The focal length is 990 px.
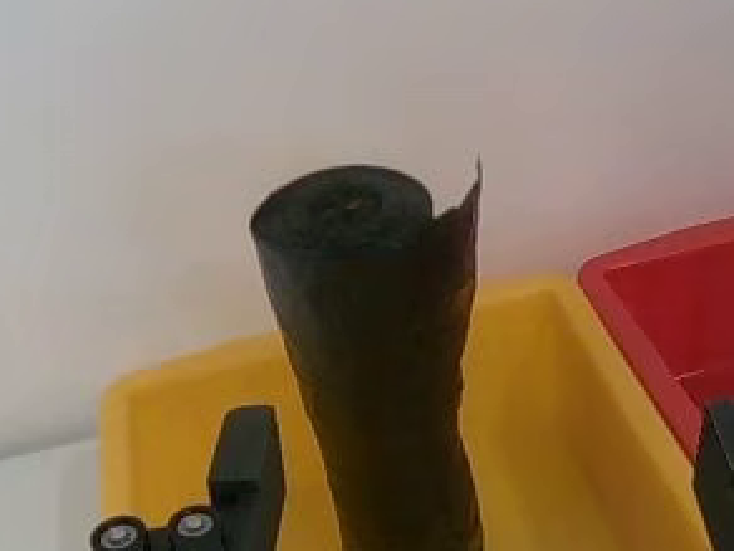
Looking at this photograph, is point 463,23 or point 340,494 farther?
point 463,23

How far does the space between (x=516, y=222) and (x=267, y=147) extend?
4.51 inches

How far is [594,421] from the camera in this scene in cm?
36.4

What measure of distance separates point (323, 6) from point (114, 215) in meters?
0.12

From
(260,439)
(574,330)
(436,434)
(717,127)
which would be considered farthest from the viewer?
(717,127)

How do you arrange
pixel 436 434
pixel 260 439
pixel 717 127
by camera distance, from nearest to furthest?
pixel 260 439
pixel 436 434
pixel 717 127

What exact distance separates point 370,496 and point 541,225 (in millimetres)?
183

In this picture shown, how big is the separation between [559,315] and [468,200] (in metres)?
0.13

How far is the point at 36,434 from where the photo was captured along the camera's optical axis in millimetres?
472

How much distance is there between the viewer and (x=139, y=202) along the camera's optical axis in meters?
0.41

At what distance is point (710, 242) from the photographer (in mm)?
410

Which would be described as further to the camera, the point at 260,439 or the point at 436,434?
the point at 436,434

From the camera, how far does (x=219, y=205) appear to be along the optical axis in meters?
0.42

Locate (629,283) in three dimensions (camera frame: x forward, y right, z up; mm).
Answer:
(407, 110, -3)

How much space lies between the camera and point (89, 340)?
44.7cm

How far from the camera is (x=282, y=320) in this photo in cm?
27.7

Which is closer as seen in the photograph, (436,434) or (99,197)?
(436,434)

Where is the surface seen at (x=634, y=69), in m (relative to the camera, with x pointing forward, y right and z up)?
(0.412, 0.113, 0.087)

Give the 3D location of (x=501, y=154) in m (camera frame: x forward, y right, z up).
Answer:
(0.419, 0.058, 0.051)

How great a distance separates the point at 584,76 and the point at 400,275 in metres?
0.19

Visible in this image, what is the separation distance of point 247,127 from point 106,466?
0.14 metres

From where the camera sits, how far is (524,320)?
1.300 feet

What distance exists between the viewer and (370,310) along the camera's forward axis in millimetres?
259
